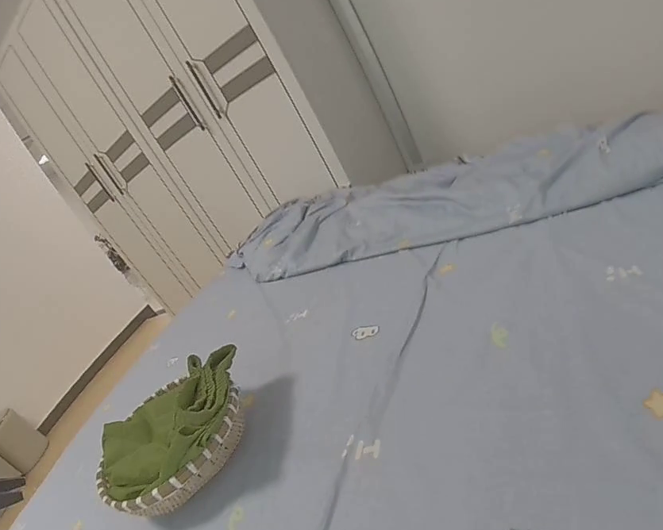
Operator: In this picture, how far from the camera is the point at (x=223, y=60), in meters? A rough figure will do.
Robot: 1.47
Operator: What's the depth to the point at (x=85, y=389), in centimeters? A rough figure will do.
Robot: 332
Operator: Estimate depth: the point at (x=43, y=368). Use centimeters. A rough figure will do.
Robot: 306
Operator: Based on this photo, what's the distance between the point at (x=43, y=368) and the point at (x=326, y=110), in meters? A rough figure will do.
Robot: 3.13
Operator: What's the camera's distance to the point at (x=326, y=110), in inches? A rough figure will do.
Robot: 60
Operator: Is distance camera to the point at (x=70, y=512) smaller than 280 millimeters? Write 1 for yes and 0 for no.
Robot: 0
